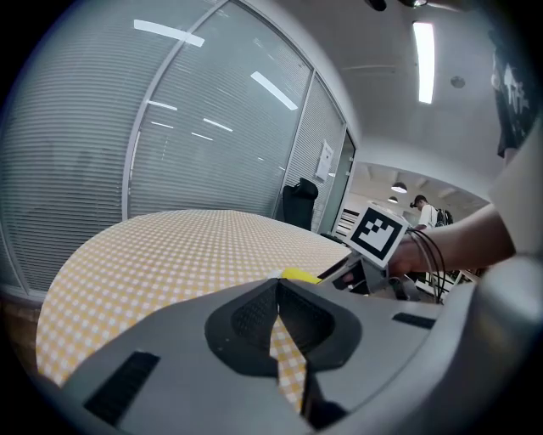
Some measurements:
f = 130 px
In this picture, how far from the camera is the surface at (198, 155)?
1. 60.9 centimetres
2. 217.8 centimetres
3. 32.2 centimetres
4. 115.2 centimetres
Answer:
1. 60.9 centimetres
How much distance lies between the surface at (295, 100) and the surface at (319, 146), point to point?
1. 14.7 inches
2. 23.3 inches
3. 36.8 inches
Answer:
2. 23.3 inches
